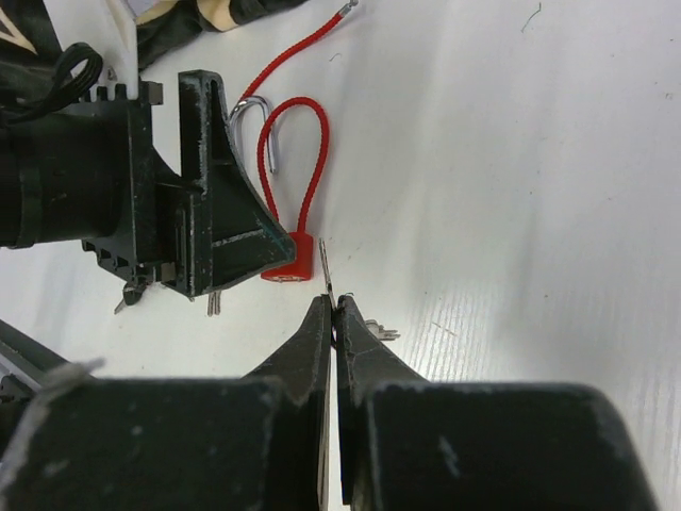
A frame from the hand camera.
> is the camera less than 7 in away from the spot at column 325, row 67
Nope.
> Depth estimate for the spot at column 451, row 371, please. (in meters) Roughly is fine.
0.22 m.
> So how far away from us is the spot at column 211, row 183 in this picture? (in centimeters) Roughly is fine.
18 cm.
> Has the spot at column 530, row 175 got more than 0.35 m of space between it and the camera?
Nope.
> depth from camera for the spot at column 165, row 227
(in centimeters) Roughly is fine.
19 cm.
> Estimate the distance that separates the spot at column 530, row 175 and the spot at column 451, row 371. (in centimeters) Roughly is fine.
11 cm.
